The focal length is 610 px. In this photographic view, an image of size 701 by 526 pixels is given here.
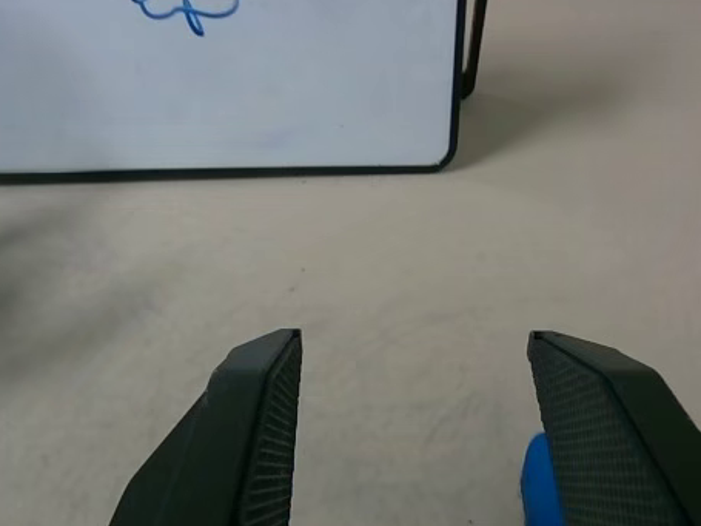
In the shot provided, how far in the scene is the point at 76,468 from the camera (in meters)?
0.18

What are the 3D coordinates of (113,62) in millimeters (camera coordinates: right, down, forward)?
(-109, -92, 281)

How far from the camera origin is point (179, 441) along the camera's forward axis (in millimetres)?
67

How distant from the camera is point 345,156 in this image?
0.30 metres

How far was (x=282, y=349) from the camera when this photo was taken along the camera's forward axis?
8.5cm

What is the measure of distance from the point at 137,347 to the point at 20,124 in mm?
148

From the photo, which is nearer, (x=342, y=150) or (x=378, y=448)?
(x=378, y=448)

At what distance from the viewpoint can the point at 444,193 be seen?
0.29 m

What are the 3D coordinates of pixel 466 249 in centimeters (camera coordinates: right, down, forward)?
(4.8, -0.6, 25.4)

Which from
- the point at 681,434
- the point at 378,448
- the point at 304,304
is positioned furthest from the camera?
the point at 304,304

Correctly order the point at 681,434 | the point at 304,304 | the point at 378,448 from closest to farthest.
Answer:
the point at 681,434 < the point at 378,448 < the point at 304,304

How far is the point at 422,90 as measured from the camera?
0.28m

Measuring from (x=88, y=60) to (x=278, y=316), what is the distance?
0.511 feet

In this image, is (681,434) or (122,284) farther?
(122,284)

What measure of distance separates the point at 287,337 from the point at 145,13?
9.10 inches

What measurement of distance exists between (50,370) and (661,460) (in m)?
0.21

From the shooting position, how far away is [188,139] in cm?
29.7

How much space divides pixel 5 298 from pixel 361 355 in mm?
148

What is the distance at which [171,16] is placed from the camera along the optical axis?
27.0cm

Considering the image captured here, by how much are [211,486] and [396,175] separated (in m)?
0.25

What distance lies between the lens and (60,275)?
0.837 ft

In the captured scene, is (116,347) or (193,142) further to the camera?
(193,142)

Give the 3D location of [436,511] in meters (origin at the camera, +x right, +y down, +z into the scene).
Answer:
(0.024, 0.069, 0.165)
